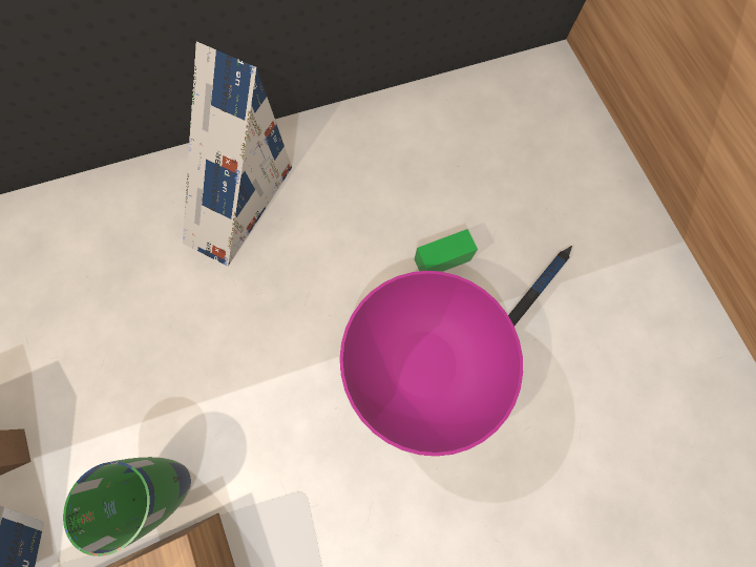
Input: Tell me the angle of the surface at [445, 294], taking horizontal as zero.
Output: 60 deg
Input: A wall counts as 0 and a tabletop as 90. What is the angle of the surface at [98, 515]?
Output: 3 deg
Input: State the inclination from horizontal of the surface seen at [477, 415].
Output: 57 deg
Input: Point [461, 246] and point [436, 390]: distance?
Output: 0.151 m
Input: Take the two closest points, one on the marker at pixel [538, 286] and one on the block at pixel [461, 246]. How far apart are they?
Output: 0.068 m
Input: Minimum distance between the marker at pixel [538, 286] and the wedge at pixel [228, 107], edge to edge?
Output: 0.295 m
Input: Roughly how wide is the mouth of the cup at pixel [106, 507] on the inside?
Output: 0.060 m
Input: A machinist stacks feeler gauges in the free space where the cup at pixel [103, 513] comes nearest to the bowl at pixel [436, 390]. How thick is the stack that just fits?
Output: 0.161 m
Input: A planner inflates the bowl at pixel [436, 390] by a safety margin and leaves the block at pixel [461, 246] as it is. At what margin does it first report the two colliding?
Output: 0.017 m
